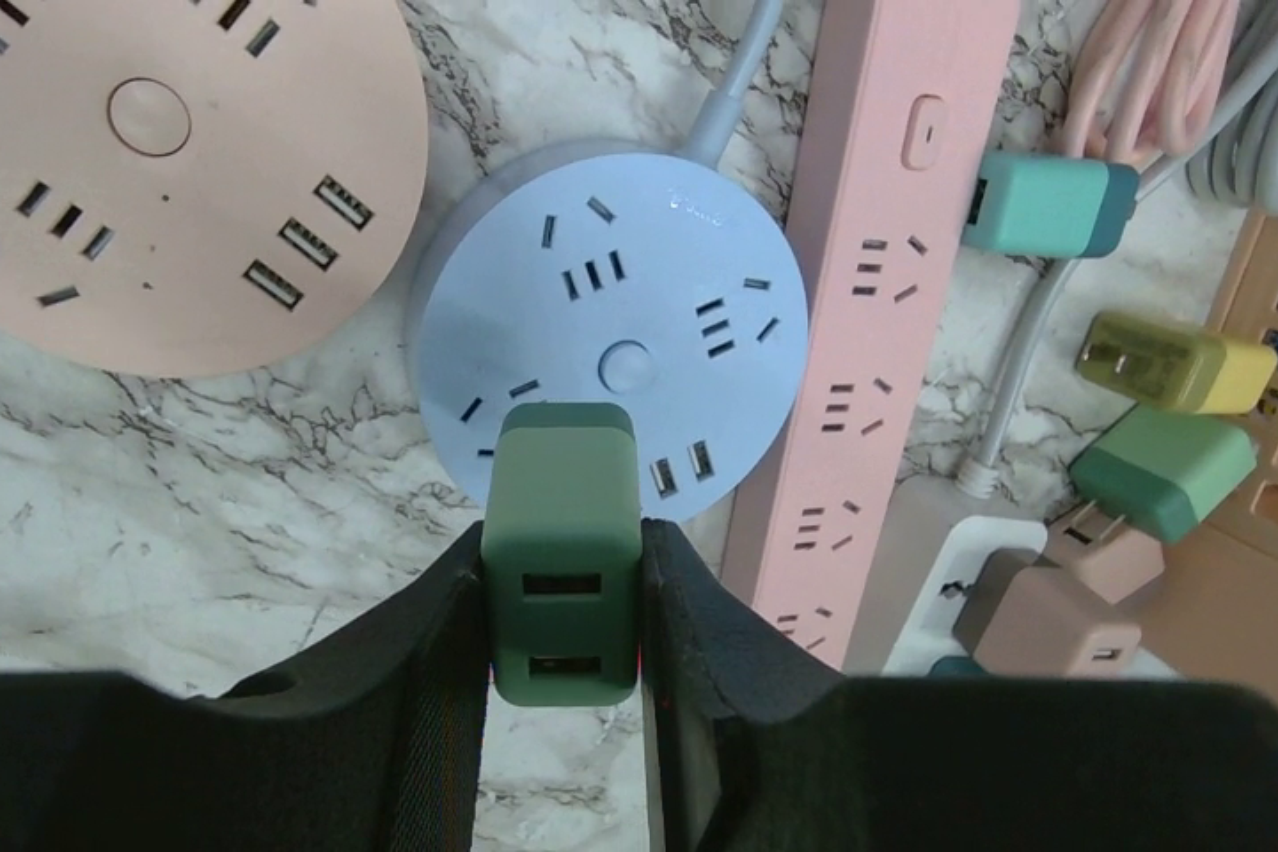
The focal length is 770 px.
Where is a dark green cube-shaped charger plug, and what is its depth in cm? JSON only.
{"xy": [558, 506], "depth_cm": 12.5}
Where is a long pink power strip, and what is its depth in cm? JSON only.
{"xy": [884, 302], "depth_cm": 22.0}
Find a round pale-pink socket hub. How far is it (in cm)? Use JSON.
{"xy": [128, 180], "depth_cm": 15.2}
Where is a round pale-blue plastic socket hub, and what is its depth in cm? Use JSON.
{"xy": [645, 265], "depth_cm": 19.2}
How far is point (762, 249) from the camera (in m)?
0.200
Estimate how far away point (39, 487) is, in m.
0.198
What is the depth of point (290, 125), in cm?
15.6
